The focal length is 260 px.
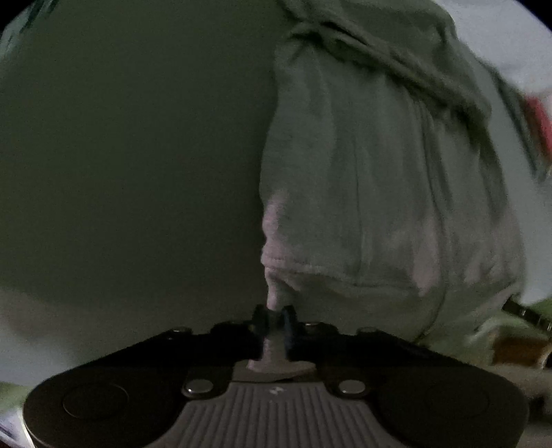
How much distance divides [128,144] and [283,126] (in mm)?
109

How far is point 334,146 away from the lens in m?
0.181

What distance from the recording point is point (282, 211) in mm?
157

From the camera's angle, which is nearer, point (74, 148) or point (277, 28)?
point (74, 148)

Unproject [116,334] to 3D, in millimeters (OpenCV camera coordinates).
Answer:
(-96, 55, 128)

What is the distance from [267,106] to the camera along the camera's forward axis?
0.172 m

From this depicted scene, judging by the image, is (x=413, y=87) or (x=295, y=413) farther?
(x=413, y=87)

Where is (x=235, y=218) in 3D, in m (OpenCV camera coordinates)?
(-0.024, -0.016, 0.157)

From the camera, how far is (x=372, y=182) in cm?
19.1

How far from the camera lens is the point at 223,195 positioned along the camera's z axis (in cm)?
15.6

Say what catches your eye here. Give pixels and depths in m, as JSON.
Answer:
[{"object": "pale grey-white garment", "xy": [380, 179], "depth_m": 0.194}]

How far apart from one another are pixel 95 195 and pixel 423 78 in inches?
13.10

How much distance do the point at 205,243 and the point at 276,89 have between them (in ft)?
0.436

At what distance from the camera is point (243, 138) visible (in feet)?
0.535

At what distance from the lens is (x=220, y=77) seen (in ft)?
0.530

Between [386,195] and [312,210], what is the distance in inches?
2.91

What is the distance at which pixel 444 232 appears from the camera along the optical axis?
20.9cm
